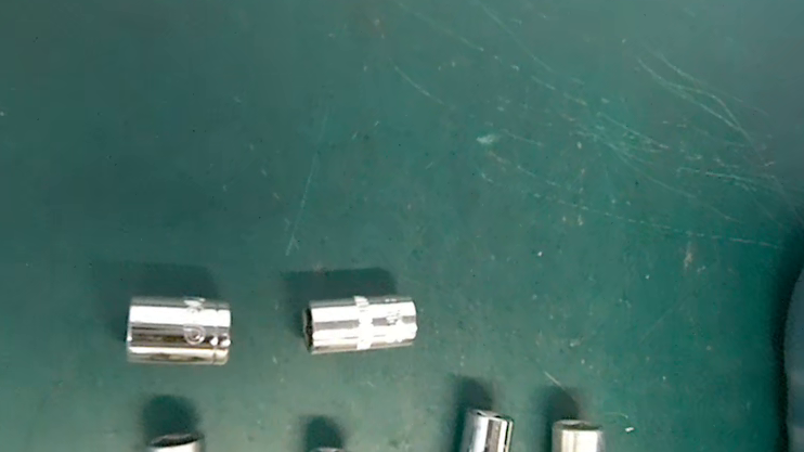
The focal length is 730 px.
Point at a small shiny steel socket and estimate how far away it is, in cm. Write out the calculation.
Pixel: (174, 326)
Edges: (127, 331), (230, 331)
Apparent size = 230 - 127 = 103 px
True size ≈ 2.1 cm
Distance = focal length · true size / apparent size = 730 · 2.1 / 103 = 14.9 cm
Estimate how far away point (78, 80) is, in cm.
15.4
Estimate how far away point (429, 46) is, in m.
0.180
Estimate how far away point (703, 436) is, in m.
0.210
